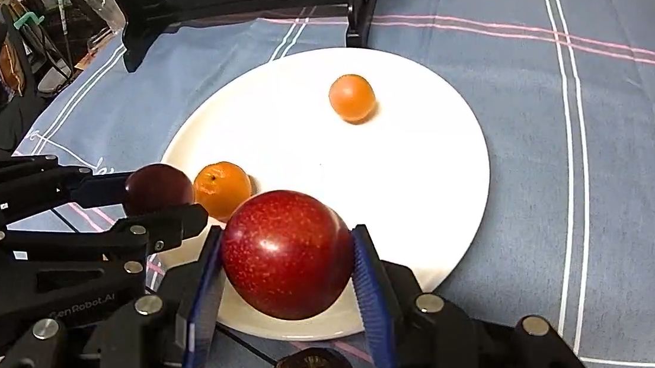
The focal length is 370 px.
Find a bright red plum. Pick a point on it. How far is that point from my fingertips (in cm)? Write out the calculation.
Where the fingertips would meet: pixel (294, 242), depth ≈ 12.9 cm
Bright red plum: pixel (287, 251), depth ≈ 9.6 cm
Ahead = object depth - fingertip depth = 9.6 - 12.9 = -3.3 cm
Right of the fingertips ≈ -0.2 cm
Down from the fingertips ≈ -0.7 cm
Total distance = sqrt(ahead^2 + right^2 + down^2) = sqrt((-3.3)^2 + (-0.2)^2 + (-0.7)^2) = 3.4 cm
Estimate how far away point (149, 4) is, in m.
0.51
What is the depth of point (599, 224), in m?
0.18
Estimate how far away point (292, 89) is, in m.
0.34
